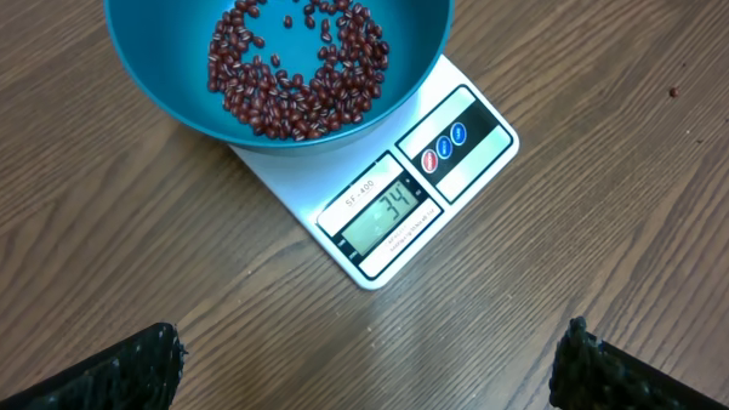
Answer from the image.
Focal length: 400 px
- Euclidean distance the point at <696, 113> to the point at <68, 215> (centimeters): 46.9
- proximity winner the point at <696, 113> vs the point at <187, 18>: point at <187, 18>
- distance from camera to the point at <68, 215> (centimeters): 26.4
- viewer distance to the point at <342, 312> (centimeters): 26.0
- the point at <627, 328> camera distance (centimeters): 26.7
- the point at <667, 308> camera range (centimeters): 27.1
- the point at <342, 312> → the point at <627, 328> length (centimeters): 19.9
